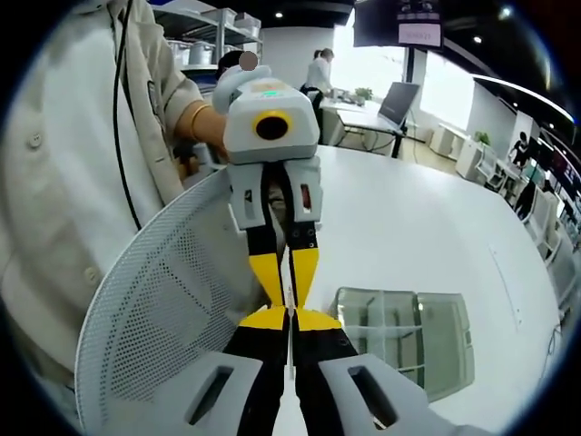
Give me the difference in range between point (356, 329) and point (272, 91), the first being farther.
6.6 centimeters
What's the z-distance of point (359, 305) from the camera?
24.4 centimeters
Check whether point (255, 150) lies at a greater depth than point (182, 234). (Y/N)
N
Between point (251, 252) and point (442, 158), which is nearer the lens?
point (251, 252)
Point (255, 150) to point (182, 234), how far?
12.5 centimeters
